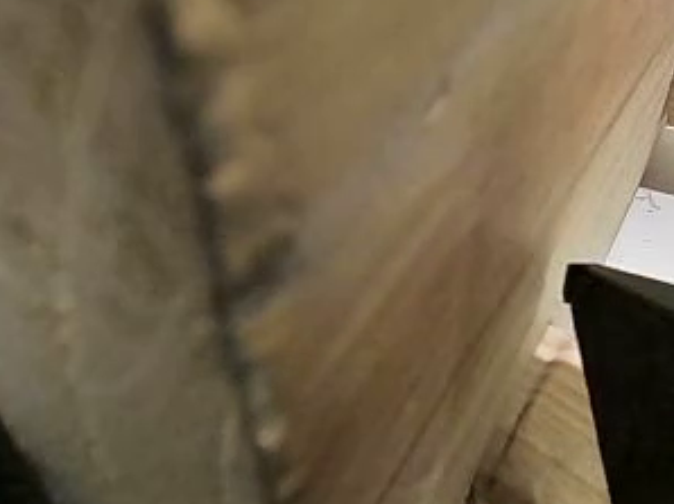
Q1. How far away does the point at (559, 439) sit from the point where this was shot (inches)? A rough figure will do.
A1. I'd say 4 inches.

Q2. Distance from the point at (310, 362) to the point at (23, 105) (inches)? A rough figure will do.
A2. They're about 1 inch apart.

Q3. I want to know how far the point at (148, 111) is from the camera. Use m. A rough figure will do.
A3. Maybe 0.03 metres.

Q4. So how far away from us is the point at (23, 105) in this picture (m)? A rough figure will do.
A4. 0.04 metres.

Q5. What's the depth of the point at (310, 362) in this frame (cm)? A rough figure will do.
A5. 4 centimetres.

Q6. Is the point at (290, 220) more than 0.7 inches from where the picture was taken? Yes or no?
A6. Yes

